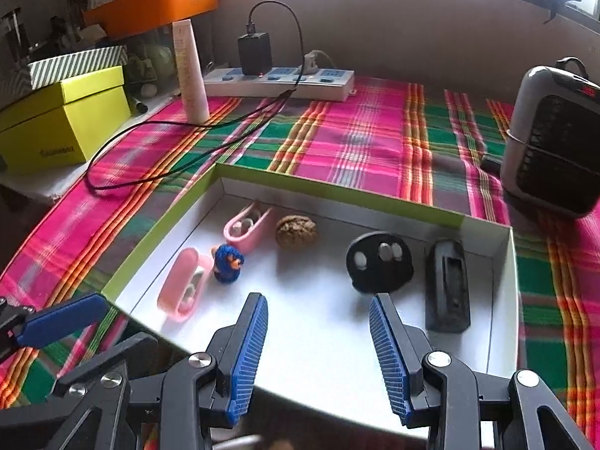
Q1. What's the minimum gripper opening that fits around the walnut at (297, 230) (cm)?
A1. 2.8 centimetres.

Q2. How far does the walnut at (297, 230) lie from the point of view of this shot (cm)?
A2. 20.5 centimetres.

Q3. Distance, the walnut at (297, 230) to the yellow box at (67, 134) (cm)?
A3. 37.4 centimetres.

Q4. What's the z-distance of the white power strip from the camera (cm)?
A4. 39.0 centimetres.

